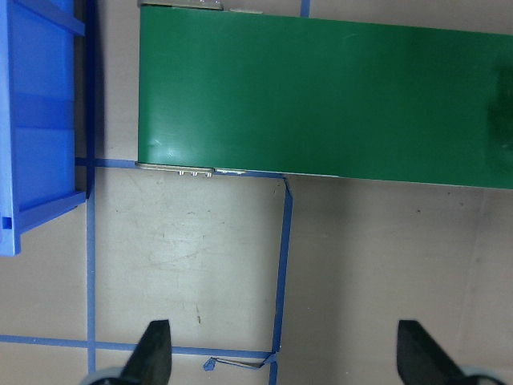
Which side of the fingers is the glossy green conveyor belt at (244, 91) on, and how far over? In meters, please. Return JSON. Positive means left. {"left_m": 0.028}
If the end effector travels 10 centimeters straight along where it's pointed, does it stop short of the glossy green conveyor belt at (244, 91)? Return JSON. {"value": true}
